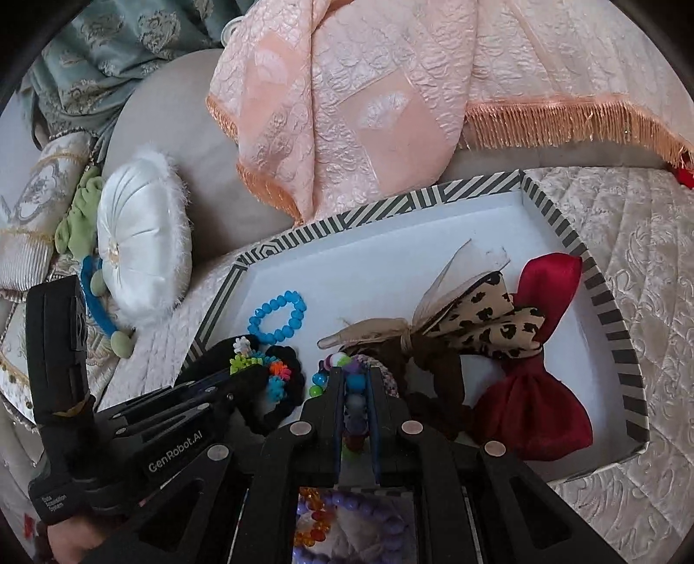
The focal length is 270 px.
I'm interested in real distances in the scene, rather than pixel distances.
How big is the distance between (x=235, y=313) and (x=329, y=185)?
20.6 cm

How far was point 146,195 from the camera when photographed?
34.3 centimetres

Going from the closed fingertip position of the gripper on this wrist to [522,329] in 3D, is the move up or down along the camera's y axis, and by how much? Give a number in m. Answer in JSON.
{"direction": "up", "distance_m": 0.028}

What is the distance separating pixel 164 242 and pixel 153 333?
19.5cm

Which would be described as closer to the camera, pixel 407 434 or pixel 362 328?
pixel 407 434

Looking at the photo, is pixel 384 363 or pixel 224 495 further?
pixel 384 363

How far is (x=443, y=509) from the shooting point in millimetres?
46

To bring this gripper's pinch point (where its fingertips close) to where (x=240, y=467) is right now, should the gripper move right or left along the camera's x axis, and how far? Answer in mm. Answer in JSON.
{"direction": "left", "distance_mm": 33}

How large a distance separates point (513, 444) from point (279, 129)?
0.382 m

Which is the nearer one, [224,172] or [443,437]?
[443,437]

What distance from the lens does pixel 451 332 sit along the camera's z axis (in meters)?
0.127

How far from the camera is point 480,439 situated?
10.4 cm

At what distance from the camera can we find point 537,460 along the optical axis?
0.085 metres

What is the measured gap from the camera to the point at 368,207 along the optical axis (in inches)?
9.52

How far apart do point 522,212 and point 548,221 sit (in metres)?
0.046

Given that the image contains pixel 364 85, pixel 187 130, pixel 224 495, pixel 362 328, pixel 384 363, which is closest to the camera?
pixel 224 495

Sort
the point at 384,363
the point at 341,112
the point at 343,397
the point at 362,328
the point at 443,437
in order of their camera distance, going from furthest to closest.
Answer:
the point at 341,112 > the point at 362,328 > the point at 384,363 > the point at 343,397 > the point at 443,437

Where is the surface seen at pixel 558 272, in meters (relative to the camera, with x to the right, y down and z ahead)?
(0.102, -0.018, 0.101)

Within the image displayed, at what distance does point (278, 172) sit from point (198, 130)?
207 mm

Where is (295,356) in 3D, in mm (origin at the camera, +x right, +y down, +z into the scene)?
(-42, 37, 202)

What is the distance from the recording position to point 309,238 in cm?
28.1

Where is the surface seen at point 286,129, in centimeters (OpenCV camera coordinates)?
(-8.1, -22.9, 27.9)

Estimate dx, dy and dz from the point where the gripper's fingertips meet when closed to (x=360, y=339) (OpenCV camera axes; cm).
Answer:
(0.5, -1.8, 2.4)

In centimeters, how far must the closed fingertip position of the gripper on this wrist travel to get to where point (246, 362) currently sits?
10.2

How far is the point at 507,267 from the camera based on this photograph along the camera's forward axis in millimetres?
168

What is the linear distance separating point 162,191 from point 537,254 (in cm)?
53.9

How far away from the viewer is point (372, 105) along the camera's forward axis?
0.234m
